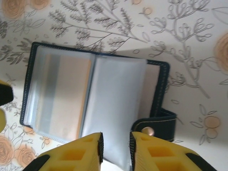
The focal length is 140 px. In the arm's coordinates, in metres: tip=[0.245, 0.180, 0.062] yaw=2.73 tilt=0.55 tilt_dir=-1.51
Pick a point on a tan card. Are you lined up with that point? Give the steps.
Tan card: pixel (68, 89)
Spot straight below the gripper: (125, 128)
Offset right in the image ~ -0.061 m
Offset up in the image ~ 0.035 m
Image right, in the arm's axes = (cos(yaw), sin(yaw)) = (cos(2.73), sin(2.73)) = (-0.916, 0.400)
Image up, in the arm's axes = (-sin(yaw), cos(yaw)) = (-0.400, -0.916)
Move = offset right * image right + offset up * image up = -0.061 * (-0.916, 0.400) + 0.035 * (-0.400, -0.916) = (0.042, -0.056) m
Goal = tip + move = (0.245, 0.180) + (0.042, -0.056) = (0.287, 0.124) m
Length of the move = sqrt(0.042**2 + (-0.056)**2) = 0.070 m
Lined up (within 0.02 m)? 0.070 >= 0.02, so no
